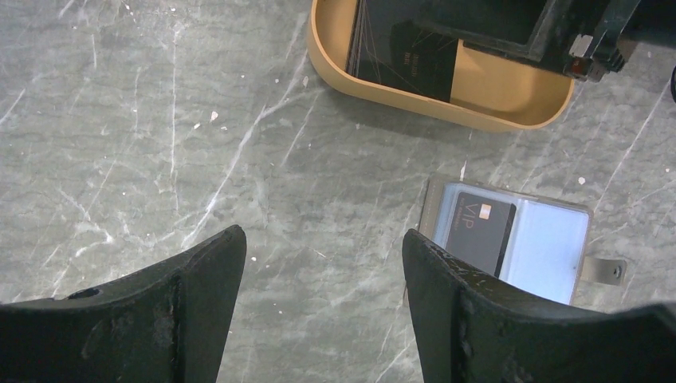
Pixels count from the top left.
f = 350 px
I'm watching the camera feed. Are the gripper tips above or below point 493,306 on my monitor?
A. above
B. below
A. above

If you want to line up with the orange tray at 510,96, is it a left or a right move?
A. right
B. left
A. right

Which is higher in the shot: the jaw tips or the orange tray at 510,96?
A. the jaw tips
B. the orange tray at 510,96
B. the orange tray at 510,96

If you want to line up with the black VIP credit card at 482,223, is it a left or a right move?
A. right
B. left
A. right

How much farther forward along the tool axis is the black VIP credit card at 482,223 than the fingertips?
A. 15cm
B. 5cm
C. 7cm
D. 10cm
C. 7cm

